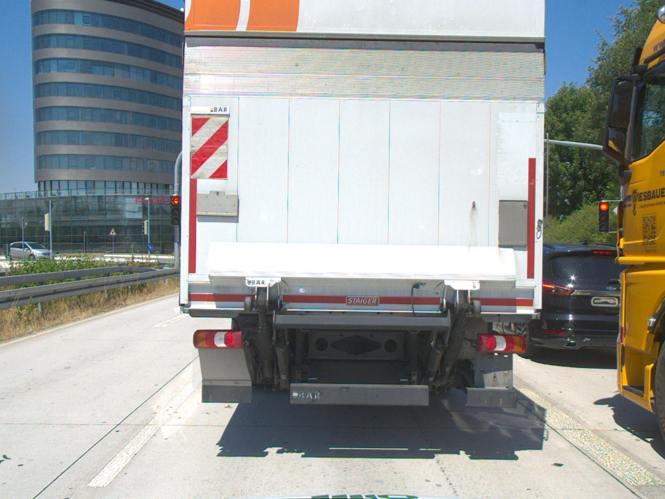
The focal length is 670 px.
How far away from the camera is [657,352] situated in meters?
5.44

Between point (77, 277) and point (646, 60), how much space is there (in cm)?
1334

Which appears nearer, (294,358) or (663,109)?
(294,358)

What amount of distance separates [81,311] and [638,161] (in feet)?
40.6

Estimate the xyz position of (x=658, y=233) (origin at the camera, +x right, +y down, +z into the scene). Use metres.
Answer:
(2.61, -0.12, 5.39)

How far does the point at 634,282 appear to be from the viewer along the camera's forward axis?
18.9ft

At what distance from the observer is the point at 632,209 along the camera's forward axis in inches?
232

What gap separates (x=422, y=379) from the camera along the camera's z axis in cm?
498

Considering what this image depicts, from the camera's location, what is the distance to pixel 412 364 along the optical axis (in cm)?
516

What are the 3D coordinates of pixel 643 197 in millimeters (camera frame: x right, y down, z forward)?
(2596, -414, 5624)

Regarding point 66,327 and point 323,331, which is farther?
point 66,327

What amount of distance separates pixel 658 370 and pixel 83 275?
44.5 ft

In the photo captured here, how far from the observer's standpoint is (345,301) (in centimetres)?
464

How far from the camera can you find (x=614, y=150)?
18.8 feet

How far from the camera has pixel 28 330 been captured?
11.8m

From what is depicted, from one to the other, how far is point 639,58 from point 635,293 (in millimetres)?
1933

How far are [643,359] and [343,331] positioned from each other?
2.74m

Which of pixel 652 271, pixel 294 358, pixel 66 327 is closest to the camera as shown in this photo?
pixel 294 358

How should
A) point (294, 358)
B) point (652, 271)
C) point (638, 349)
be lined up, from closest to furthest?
1. point (294, 358)
2. point (652, 271)
3. point (638, 349)

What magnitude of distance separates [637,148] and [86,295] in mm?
14931

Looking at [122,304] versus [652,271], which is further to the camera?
[122,304]

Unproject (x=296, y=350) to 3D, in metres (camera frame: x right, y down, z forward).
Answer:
(-0.26, 0.69, 4.85)

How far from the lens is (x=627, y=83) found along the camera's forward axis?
18.2 feet
